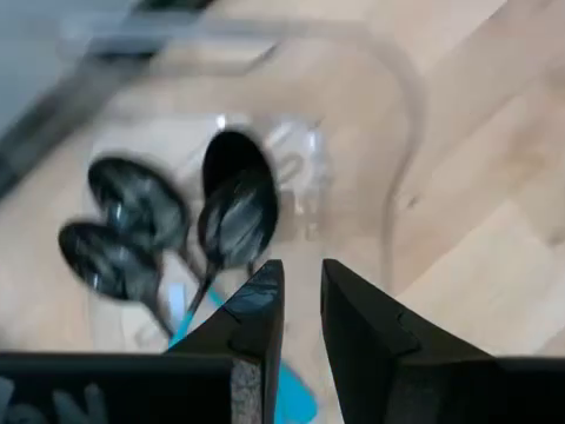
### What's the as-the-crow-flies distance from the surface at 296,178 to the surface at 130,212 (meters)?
0.097 m

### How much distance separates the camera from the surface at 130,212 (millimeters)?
195 mm

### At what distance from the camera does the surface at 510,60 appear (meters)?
0.234 m

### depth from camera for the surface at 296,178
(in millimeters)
231 mm

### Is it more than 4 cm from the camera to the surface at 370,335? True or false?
true

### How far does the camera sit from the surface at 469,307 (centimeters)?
25.0 cm

